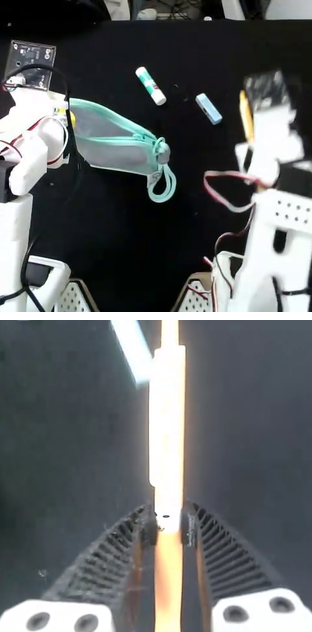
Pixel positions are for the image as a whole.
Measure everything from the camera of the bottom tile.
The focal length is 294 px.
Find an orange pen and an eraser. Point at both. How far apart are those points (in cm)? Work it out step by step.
Orange pen: pixel (167, 417), depth ≈ 12.8 cm
Eraser: pixel (132, 346), depth ≈ 24.1 cm
Offset across the image ≈ 8.7 cm
Depth offset = 24.1 - 12.8 = 11.3 cm
Distance = sqrt(offset across the image^2 + depth offset^2) = sqrt(8.7^2 + 11.3^2) = 14.3 cm
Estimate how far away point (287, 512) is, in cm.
25.9
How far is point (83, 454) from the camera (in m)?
0.22
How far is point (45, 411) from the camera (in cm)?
22.1
